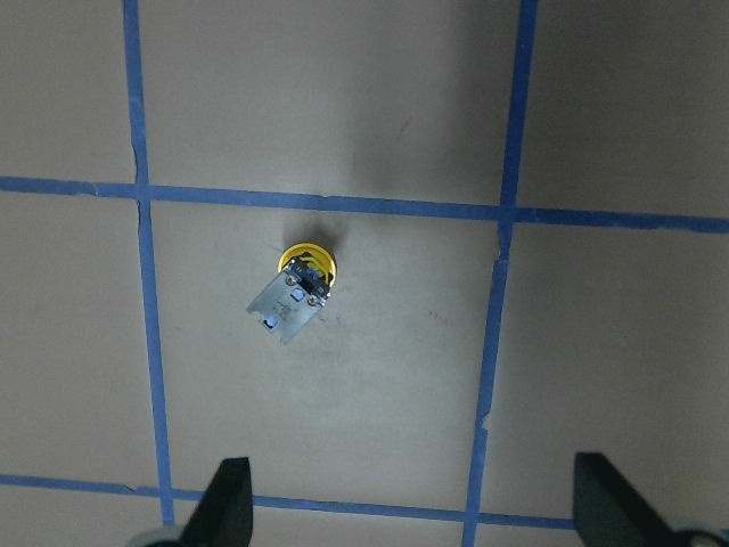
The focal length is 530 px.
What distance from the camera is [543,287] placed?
35.6 cm

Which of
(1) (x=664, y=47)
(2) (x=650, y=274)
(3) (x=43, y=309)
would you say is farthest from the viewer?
(3) (x=43, y=309)

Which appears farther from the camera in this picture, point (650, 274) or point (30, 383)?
point (30, 383)

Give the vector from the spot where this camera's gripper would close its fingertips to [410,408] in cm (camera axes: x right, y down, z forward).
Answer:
(1.9, 4.0, 22.7)

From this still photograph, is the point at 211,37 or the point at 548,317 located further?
the point at 548,317

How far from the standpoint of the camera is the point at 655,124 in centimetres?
32.2

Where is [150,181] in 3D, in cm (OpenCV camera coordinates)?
(-14.3, -6.2, 34.9)

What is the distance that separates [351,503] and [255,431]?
9.5 centimetres

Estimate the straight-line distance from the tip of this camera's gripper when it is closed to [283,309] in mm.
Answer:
146

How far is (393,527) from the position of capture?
419mm

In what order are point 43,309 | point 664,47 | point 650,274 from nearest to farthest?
point 664,47, point 650,274, point 43,309

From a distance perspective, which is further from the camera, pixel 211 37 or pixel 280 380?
pixel 280 380

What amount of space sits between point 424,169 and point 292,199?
0.088 m

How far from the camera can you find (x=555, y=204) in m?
0.339

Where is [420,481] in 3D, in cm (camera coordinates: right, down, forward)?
(4.1, 15.8, 40.5)

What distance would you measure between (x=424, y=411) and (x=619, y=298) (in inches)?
6.16

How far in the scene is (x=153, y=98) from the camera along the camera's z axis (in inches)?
13.13

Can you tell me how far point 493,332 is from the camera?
367 mm

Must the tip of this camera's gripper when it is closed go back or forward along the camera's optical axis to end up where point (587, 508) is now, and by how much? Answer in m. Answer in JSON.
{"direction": "back", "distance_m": 0.025}

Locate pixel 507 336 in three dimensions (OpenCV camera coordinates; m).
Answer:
(0.097, 0.042, 0.367)

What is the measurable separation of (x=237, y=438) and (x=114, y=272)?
15.1 centimetres

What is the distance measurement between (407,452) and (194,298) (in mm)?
194

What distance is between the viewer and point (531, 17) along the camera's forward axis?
0.309 m

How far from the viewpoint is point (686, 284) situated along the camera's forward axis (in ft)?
1.146

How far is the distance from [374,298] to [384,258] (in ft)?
0.096

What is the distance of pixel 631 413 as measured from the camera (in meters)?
0.379

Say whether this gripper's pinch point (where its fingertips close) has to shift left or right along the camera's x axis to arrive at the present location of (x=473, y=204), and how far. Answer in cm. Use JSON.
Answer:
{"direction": "right", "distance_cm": 5.6}
